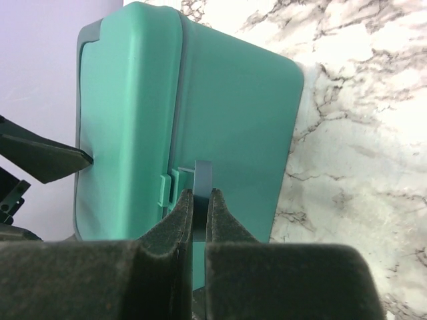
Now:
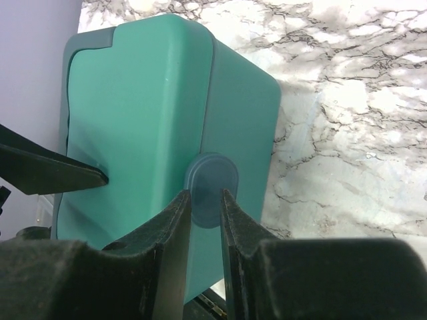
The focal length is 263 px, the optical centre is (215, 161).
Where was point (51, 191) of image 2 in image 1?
[55, 176]
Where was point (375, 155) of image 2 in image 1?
[389, 105]
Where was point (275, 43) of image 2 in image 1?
[268, 14]
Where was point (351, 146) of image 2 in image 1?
[358, 101]
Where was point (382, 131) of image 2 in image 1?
[392, 75]
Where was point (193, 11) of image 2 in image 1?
[198, 9]
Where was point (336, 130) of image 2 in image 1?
[340, 87]
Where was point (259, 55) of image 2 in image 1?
[255, 31]
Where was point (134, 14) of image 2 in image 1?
hidden
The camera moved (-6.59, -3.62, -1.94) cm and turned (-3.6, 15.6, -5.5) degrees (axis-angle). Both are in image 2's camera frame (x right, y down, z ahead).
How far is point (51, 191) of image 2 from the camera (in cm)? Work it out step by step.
Same point in image 1: (55, 176)
Lens distortion: small
Corrected for the turn = (55, 176) rotated by (3.6, -15.6, 5.5) degrees = (-66, 138)
Disparity in x = -66 - 51 = -117 px
Pixels from centre = -66 - 215 = -281 px
Depth = (focal length * move right - pixels from centre * move ahead) / disparity = (263 * (-6.59) - (-281) * (-1.94)) / (-117) = (-1733.17 - 545.14) / (-117) = -2278.31 / (-117) = 19.5 cm
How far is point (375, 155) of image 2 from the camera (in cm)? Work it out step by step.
Same point in image 1: (389, 105)
Lens distortion: small
Corrected for the turn = (389, 105) rotated by (3.6, -15.6, 5.5) degrees = (306, 108)
Disparity in x = 306 - 375 = -69 px
Pixels from centre = 306 - 215 = 91 px
Depth = (focal length * move right - pixels from centre * move ahead) / disparity = (263 * (-6.59) - 91 * (-1.94)) / (-69) = (-1733.17 - (-176.54)) / (-69) = -1556.63 / (-69) = 22.6 cm
